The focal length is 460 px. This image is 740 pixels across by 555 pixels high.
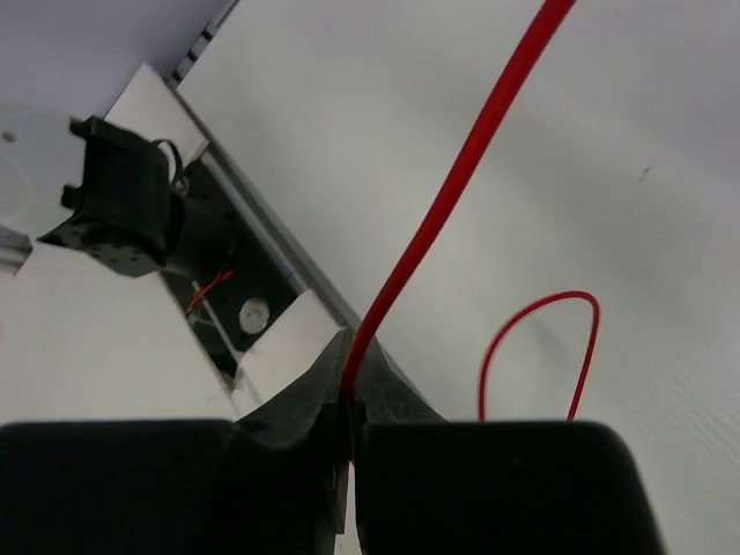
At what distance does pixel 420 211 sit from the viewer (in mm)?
323

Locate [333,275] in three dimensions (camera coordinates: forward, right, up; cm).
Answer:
(34.8, -2.9, 0.4)

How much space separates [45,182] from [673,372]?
1.157 ft

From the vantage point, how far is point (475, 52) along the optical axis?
0.327 m

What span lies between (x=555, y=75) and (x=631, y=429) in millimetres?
219

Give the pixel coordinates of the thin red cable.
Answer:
[460, 174]

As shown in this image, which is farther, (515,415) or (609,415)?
(515,415)

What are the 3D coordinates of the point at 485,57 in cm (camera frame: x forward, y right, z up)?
(32.3, 8.0, 15.9)

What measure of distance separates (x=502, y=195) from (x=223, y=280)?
0.242 meters

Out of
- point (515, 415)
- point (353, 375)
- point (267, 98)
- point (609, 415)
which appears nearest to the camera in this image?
point (353, 375)

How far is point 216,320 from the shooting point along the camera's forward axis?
0.391 meters

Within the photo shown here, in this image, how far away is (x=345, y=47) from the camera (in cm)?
39.2

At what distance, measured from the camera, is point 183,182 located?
44.8cm

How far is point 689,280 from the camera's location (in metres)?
0.235

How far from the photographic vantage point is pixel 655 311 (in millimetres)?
240

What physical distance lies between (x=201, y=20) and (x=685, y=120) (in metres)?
0.507

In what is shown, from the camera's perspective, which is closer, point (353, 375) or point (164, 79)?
point (353, 375)

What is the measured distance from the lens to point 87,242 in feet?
0.965
